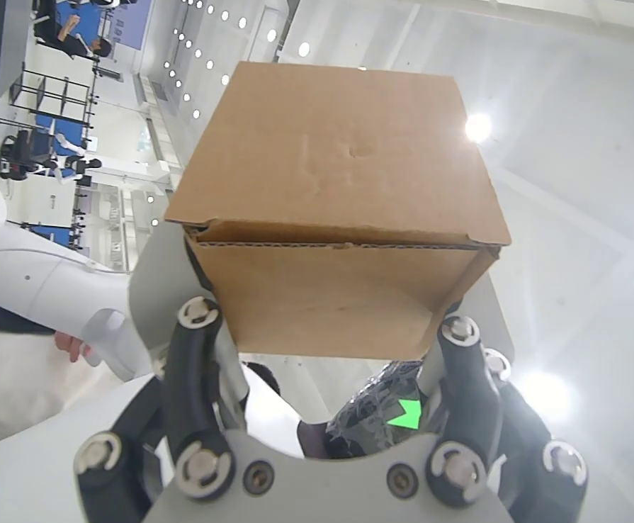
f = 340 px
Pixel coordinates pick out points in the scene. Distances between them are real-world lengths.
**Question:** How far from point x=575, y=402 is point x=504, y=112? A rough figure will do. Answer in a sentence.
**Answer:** It comes to 3.8 metres.

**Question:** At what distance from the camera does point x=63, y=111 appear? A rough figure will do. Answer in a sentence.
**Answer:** The camera is 5.2 metres from point x=63, y=111.

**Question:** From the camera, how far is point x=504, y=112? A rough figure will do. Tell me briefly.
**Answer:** About 4.4 metres.

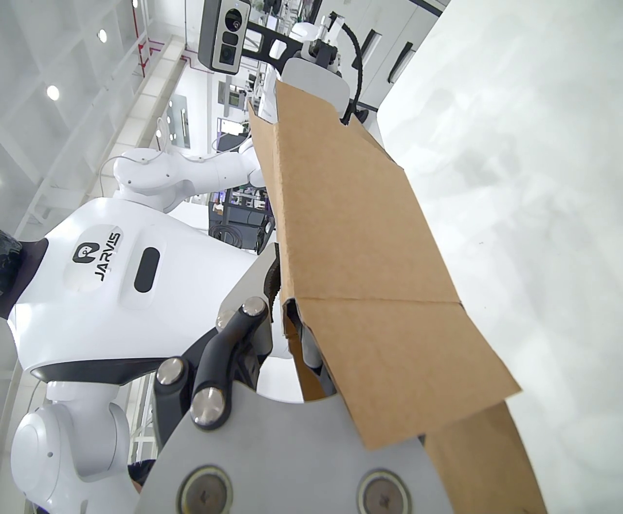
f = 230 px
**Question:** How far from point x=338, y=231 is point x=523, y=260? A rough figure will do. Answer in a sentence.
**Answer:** It comes to 0.3 metres.

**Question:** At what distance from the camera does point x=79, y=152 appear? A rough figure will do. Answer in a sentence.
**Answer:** The camera is 3.7 metres from point x=79, y=152.

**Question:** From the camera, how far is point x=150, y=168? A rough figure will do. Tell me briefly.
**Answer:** About 0.4 metres.

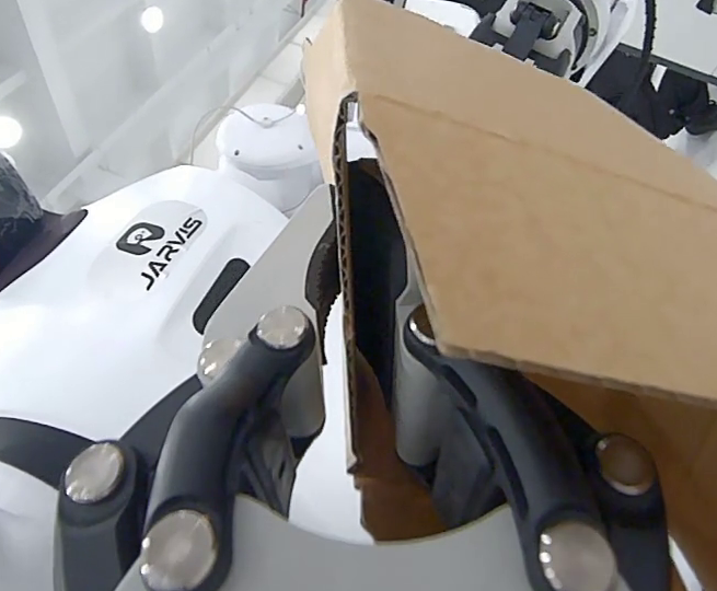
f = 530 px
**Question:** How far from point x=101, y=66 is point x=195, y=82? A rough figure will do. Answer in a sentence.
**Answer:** It comes to 1.1 metres.

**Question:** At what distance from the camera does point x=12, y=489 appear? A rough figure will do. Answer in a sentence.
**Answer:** The camera is 0.4 metres from point x=12, y=489.

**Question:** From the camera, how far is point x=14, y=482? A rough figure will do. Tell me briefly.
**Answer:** About 0.4 metres.

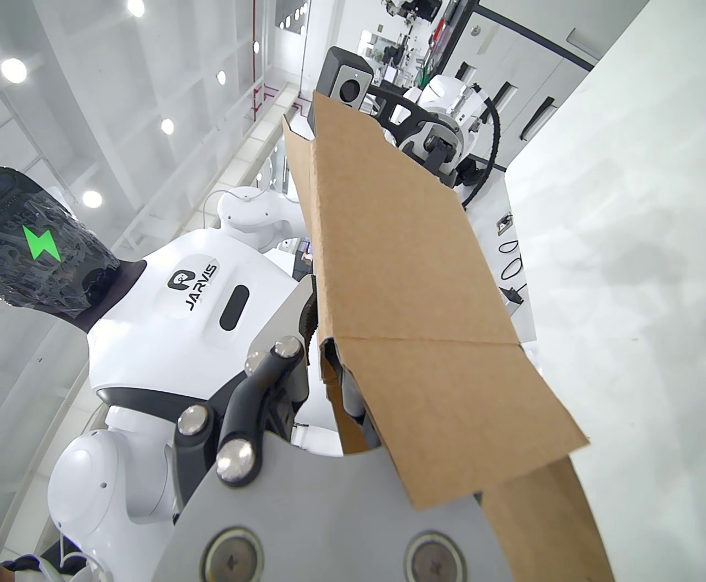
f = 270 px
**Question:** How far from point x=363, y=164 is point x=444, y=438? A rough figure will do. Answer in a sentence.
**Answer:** It comes to 0.1 metres.

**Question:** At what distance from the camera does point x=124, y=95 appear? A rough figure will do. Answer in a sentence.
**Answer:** The camera is 3.1 metres from point x=124, y=95.

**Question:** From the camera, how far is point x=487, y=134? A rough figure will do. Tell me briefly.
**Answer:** About 0.8 metres.

